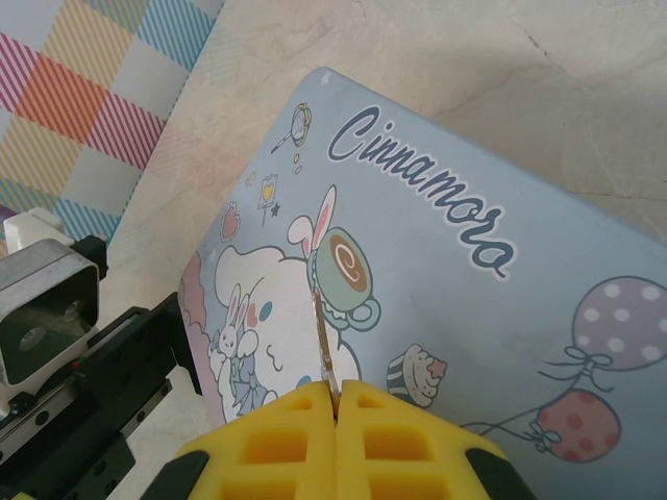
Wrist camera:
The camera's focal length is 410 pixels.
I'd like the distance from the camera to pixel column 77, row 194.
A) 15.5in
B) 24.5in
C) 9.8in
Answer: B
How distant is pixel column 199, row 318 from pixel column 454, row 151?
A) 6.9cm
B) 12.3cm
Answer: B
